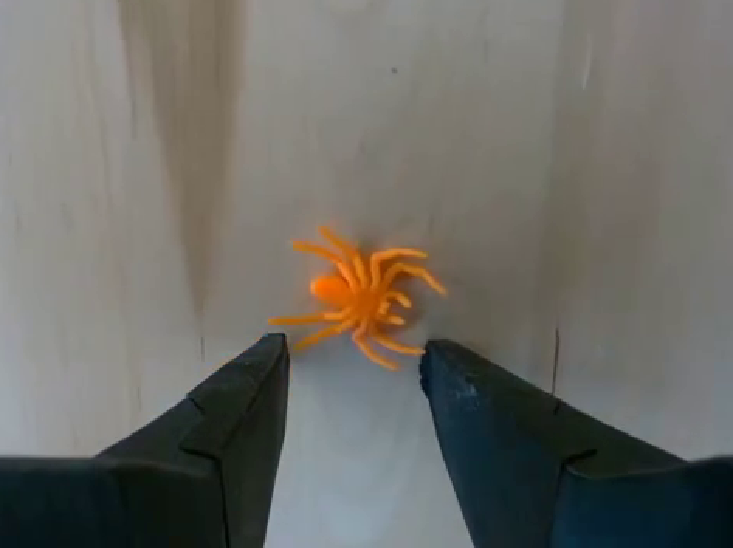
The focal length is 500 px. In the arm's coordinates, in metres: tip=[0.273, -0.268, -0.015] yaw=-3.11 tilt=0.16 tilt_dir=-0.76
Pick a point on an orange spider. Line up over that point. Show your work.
Orange spider: at (357, 291)
Where the gripper would land: (367, 361)
Offset right in the picture ≈ -0.002 m
Offset up in the picture ≈ 0.018 m
Picture right, in the arm's axes = (cos(yaw), sin(yaw)) = (cos(-3.11), sin(-3.11)) = (-1.000, -0.032)
Picture up, in the arm's axes = (-sin(yaw), cos(yaw)) = (0.032, -1.000)
Move = offset right × picture right + offset up × picture up = -0.002 × (-1.000, -0.032) + 0.018 × (0.032, -1.000) = (0.003, -0.018) m
New position = tip + move = (0.273, -0.268) + (0.003, -0.018) = (0.276, -0.286) m
Distance to move = √(0.003² + (-0.018)²) = 0.018 m
Already lined up (within 0.02 m)? 0.018 < 0.02, so yes
